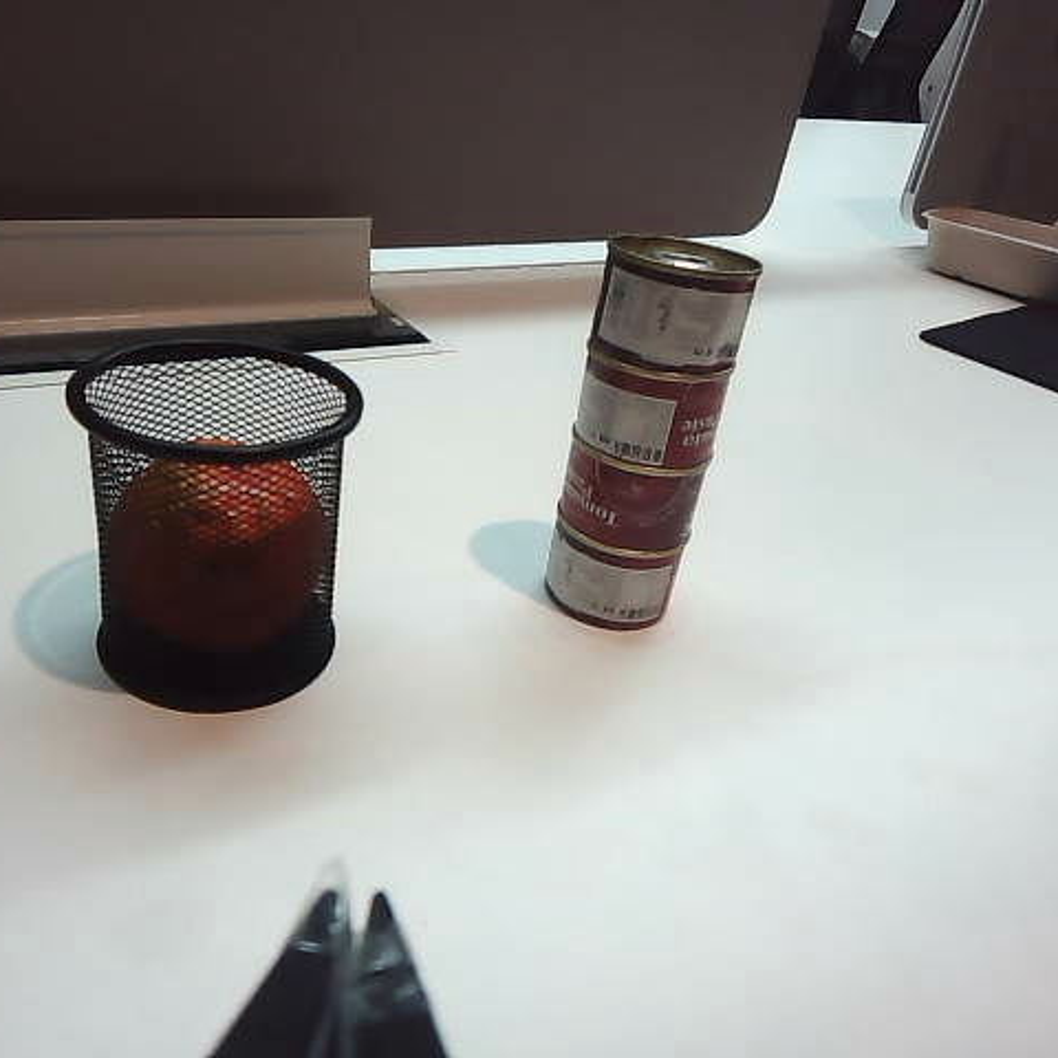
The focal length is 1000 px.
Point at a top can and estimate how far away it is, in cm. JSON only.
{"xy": [675, 296], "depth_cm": 33.3}
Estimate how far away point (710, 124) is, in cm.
83.1
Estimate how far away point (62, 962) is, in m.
0.250
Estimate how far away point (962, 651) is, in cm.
41.7
